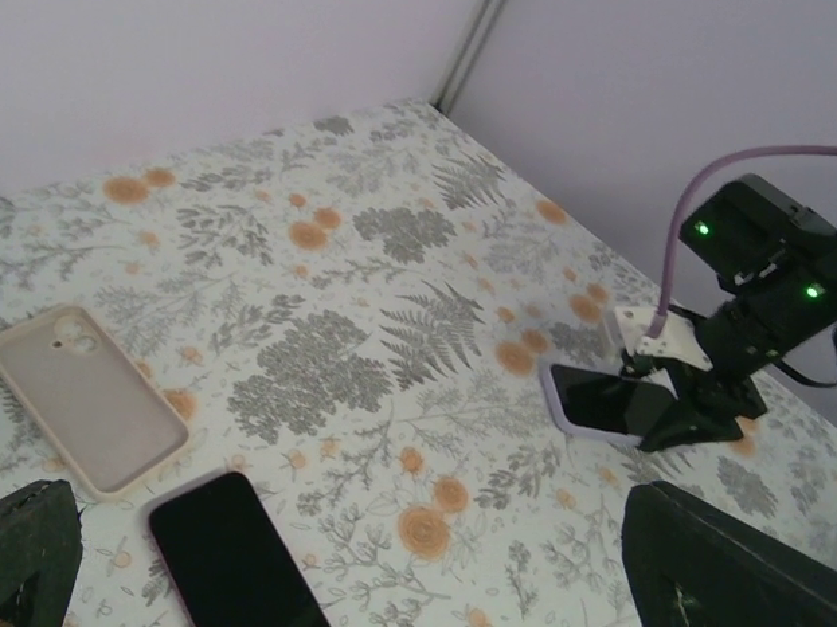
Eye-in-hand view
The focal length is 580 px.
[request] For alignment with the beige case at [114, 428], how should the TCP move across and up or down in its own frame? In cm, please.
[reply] Left 16.1 cm, down 17.5 cm.
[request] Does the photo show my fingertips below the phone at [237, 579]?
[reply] No.
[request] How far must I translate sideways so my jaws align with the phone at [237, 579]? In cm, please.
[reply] Left 6.8 cm.
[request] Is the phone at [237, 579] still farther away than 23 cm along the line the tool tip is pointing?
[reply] No.
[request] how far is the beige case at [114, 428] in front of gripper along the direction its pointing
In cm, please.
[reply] About 25.1 cm.
